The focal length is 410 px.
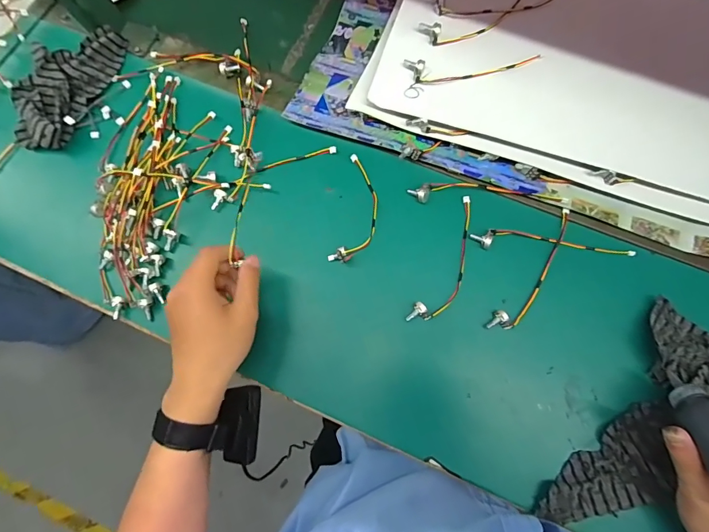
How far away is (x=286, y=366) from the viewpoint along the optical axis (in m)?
0.46

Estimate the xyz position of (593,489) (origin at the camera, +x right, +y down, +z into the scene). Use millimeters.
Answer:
(234, 218, 386)

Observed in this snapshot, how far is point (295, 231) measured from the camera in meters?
0.48

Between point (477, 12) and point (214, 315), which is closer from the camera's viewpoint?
point (214, 315)

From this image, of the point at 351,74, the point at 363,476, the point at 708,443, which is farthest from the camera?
the point at 351,74

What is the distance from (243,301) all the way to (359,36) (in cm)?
40.1

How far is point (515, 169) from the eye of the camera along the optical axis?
465 millimetres

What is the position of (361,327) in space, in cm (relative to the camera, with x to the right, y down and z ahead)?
(1.0, 7.0, 46.7)

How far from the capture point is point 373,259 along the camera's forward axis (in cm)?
46.8

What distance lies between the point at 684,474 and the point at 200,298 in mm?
441

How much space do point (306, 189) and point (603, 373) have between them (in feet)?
1.27

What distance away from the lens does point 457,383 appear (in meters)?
0.43

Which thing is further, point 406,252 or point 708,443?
point 406,252

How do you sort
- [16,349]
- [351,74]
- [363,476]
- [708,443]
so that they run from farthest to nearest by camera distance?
[16,349] → [351,74] → [363,476] → [708,443]

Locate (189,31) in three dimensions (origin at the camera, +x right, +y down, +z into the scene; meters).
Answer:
(-0.227, -0.326, 0.586)

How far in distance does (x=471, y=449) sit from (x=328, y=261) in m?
0.25

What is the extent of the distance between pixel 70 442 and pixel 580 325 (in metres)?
1.97

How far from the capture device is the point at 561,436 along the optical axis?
1.329 feet

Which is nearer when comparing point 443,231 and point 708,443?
point 708,443

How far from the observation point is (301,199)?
0.49 meters

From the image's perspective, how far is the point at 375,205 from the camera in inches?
18.90

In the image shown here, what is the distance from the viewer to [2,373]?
1562mm

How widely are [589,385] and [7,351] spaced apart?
1.90 m
